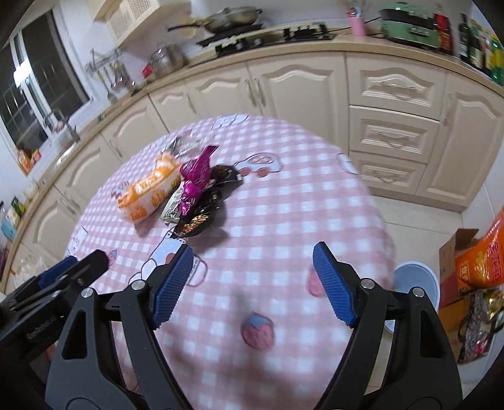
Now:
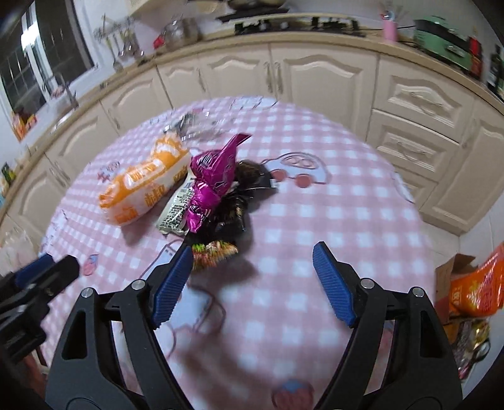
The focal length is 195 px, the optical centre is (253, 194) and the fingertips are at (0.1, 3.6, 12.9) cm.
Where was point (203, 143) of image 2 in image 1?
[192, 158]
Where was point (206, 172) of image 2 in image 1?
[189, 173]
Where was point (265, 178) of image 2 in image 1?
[233, 174]
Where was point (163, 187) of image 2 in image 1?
[164, 191]
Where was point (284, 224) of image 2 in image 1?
[248, 203]
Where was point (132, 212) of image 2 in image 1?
[142, 210]
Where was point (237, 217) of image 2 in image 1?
[213, 201]
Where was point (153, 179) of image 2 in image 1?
[156, 186]
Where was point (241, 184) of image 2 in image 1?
[217, 181]
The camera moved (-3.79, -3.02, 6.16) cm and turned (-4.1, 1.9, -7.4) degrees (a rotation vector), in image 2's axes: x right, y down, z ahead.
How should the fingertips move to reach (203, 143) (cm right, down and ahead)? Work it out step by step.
Match in image 1: (192, 158)
Lens distortion: too large to triangulate
Depth by eye ≈ 24.3 cm
Right of the camera ≈ -6.5 cm
Down from the camera ≈ -6.6 cm
From the fingertips = (right, down, depth) − fingertips = (-6.5, -6.6, 24.3) − (0.1, 3.6, 12.9) = (-6.6, -10.2, 11.4) cm
Between the fingers? no
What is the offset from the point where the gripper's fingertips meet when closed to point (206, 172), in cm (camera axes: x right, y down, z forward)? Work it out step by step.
Match in image 1: (189, 173)
Lens distortion: small
With the camera's turn undone = (189, 173) rotated by (4.1, -1.9, 7.4) degrees = (185, 150)
Shift in y = 150 − 172 = -22 px
Pixels from centre = 150 − 194 = -44 px
Depth = (focal length × move down − pixels from centre × move ahead) / shift = (195 × (-3.02) − (-44) × 6.16) / (-22) = (-588.9 − (-271.04)) / (-22) = -317.86 / (-22) = 14.4 cm
Right of the camera = (x − centre x) × depth / focal length = (206 − 253) × 14.4 / 195 = -3.5 cm
Down from the camera = (y − centre y) × depth / focal length = (172 − 194) × 14.4 / 195 = -1.6 cm
From the fingertips = (right, down, depth) − fingertips = (-3.5, -1.6, 14.4) − (0.1, 3.6, 12.9) = (-3.6, -5.2, 1.5) cm
Between the fingers? no
